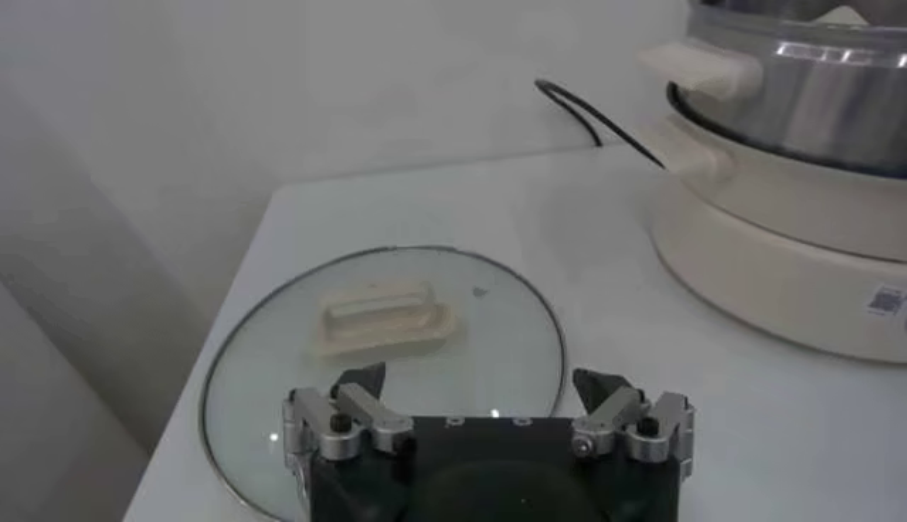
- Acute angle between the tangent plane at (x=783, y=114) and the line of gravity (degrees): 2
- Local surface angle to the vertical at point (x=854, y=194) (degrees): 7
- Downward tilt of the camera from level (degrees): 37
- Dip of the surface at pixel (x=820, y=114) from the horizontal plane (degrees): 89
